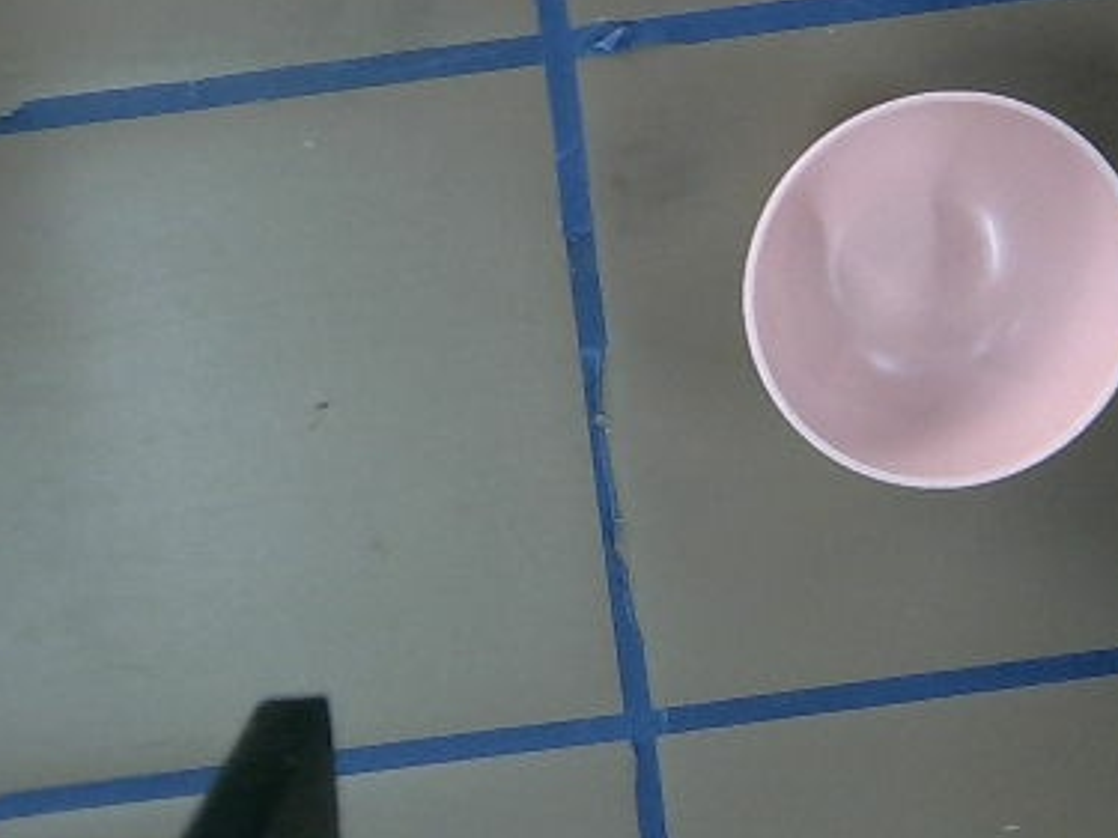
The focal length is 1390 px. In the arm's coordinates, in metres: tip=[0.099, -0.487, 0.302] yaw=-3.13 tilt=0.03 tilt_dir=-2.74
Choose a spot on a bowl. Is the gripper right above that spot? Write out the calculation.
Bowl: pixel (946, 266)
Spot straight below the gripper: (662, 315)
Offset right in the image ~ 0.094 m
Offset up in the image ~ 0.015 m
Image right, in the arm's axes = (cos(yaw), sin(yaw)) = (cos(-3.13), sin(-3.13)) = (-1.000, -0.012)
Image up, in the arm's axes = (-sin(yaw), cos(yaw)) = (0.012, -1.000)
Move = offset right * image right + offset up * image up = 0.094 * (-1.000, -0.012) + 0.015 * (0.012, -1.000) = (-0.094, -0.016) m
Target = tip + move = (0.099, -0.487) + (-0.094, -0.016) = (0.005, -0.503) m
Distance to move = sqrt((-0.094)**2 + (-0.016)**2) = 0.095 m
Lined up (within 0.02 m)? 0.095 >= 0.02, so no
